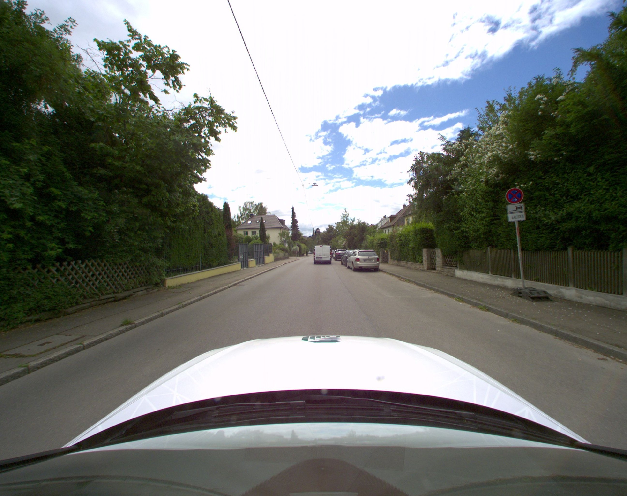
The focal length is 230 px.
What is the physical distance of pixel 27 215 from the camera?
4536 mm

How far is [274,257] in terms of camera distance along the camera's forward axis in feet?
100

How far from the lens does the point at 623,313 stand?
4.51m

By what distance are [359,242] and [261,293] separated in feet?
94.6

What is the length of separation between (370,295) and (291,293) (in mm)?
2699

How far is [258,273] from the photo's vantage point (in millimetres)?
15234

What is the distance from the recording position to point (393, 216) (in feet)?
177

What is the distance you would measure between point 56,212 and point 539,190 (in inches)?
450

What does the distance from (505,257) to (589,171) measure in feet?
11.0

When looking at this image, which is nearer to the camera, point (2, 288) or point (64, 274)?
point (2, 288)

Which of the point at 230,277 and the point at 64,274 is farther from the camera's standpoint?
the point at 230,277

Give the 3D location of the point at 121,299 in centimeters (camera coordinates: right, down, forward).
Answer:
(-575, 153, 687)

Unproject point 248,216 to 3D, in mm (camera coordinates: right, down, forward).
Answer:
(-23520, -10077, 79857)

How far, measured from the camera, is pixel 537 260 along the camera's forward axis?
6493 mm

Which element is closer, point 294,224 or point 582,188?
point 582,188

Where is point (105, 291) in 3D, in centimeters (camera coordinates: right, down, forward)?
(-586, 124, 648)

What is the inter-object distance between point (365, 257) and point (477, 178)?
26.2ft

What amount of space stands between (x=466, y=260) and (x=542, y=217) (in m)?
4.18

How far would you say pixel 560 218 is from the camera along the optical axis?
5.59 metres

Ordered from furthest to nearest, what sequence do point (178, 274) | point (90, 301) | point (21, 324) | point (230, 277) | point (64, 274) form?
point (230, 277)
point (178, 274)
point (90, 301)
point (64, 274)
point (21, 324)

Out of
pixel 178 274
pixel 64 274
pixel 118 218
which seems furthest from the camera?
pixel 178 274

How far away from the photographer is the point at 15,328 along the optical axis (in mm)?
4480

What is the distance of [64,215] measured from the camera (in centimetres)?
521
